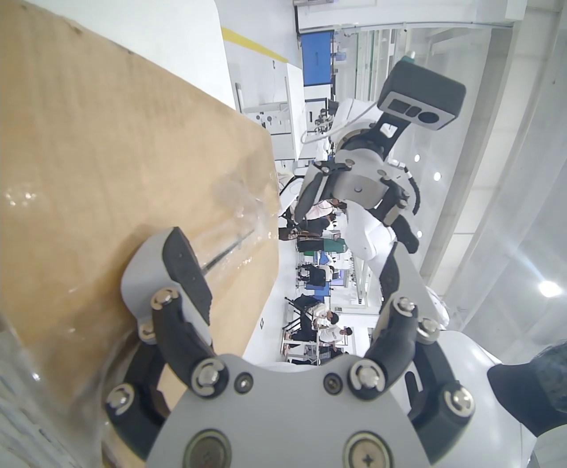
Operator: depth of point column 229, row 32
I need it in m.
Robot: around 1.939m
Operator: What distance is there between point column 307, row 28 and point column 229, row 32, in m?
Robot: around 5.723m
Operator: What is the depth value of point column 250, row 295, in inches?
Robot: around 10.1in
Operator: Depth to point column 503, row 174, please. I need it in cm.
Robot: around 490.5cm
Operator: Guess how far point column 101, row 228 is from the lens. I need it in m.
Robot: around 0.081m
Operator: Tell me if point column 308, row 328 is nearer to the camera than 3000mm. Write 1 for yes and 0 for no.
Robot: 0
